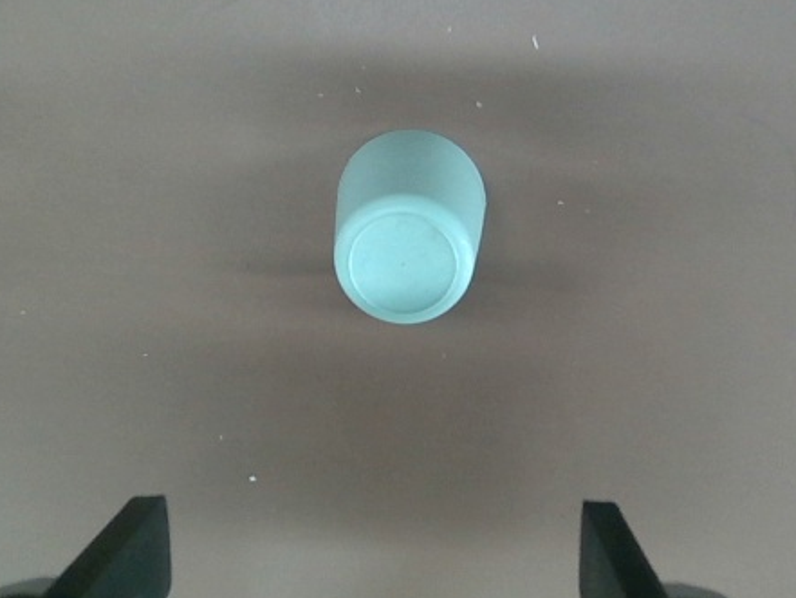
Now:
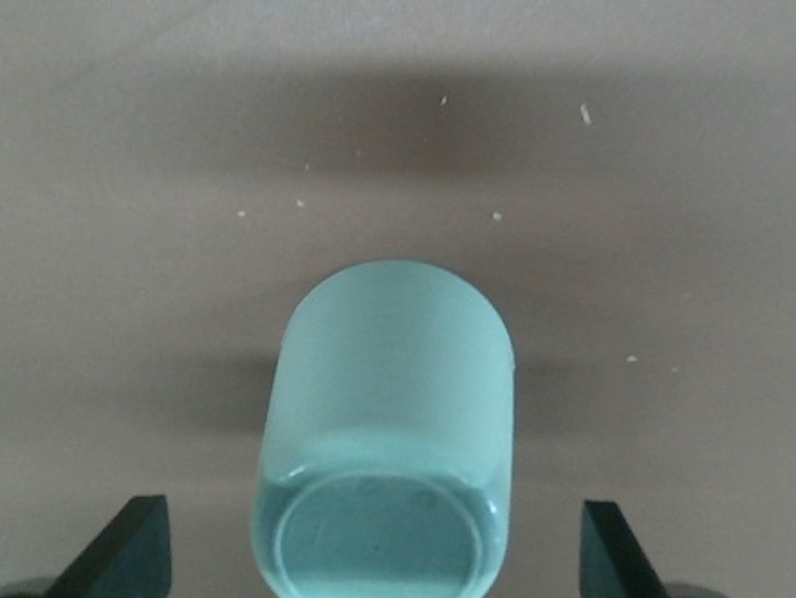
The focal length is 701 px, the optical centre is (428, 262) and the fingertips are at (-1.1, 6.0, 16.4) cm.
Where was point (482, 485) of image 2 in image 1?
[463, 231]
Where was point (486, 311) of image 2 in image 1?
[470, 163]
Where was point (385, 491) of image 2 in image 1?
[410, 227]
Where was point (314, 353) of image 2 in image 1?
[365, 169]
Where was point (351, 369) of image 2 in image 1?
[389, 175]
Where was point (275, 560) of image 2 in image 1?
[348, 267]
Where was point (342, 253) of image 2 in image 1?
[381, 123]
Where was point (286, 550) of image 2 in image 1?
[354, 262]
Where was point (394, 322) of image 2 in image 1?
[414, 158]
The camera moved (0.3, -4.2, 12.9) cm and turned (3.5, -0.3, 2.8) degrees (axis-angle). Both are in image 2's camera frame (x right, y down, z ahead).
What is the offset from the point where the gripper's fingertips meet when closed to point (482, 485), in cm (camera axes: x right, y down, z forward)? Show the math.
Same point in image 1: (463, 231)
Lens distortion: small
With the camera's turn undone = (463, 231) rotated by (-3.5, 0.3, -2.8) degrees = (466, 272)
Parallax in y = 272 − 485 = -213 px
Pixels from centre = 272 − 262 = 10 px
Depth = (focal length × move down − pixels from centre × move ahead) / parallax = (701 × (-4.2) − 10 × 12.9) / (-213) = (-2944.2 − 129) / (-213) = -3073.2 / (-213) = 14.4 cm
Right of the camera = (x − centre x) × depth / focal length = (482 − 428) × 14.4 / 701 = 1.1 cm
Down from the camera = (y − centre y) × depth / focal length = (485 − 262) × 14.4 / 701 = 4.6 cm
From the fingertips = (right, down, depth) − fingertips = (1.1, 4.6, 14.4) − (-1.1, 6.0, 16.4) = (2.2, -1.4, -2.0) cm
Is that point where the fingertips would close? maybe
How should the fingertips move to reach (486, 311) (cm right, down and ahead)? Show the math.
Same point in image 1: (470, 163)
Lens distortion: small
With the camera's turn undone = (470, 163) rotated by (-3.5, 0.3, -2.8) degrees = (470, 204)
Parallax in y = 204 − 311 = -107 px
Pixels from centre = 204 − 262 = -58 px
Depth = (focal length × move down − pixels from centre × move ahead) / parallax = (701 × (-4.2) − (-58) × 12.9) / (-107) = (-2944.2 − (-748.2)) / (-107) = -2196 / (-107) = 20.5 cm
Right of the camera = (x − centre x) × depth / focal length = (486 − 428) × 20.5 / 701 = 1.7 cm
Down from the camera = (y − centre y) × depth / focal length = (311 − 262) × 20.5 / 701 = 1.4 cm
From the fingertips = (right, down, depth) − fingertips = (1.7, 1.4, 20.5) − (-1.1, 6.0, 16.4) = (2.8, -4.6, 4.1) cm
Is that point where the fingertips would close? no
